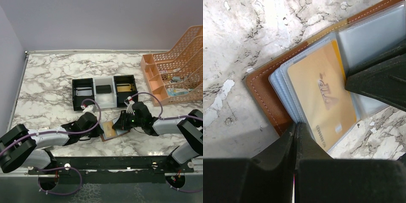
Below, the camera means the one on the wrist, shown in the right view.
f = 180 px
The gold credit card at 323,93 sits 3.5 centimetres from the gripper's fingertips.
